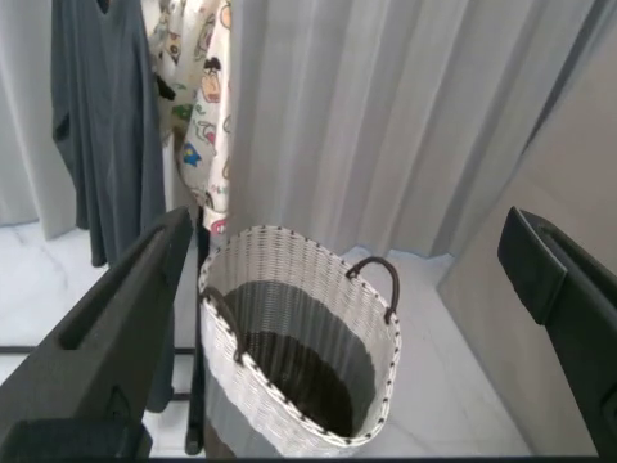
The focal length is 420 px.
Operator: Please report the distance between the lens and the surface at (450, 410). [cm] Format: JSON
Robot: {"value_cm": 118.0}
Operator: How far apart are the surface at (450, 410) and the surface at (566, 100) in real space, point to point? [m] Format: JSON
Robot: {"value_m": 0.970}
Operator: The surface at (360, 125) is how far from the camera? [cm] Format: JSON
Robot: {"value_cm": 134.8}
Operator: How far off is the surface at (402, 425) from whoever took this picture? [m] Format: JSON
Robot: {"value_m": 1.114}
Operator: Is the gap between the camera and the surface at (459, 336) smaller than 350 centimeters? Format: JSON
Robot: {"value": true}
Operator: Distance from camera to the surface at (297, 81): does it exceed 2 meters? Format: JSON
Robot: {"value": false}
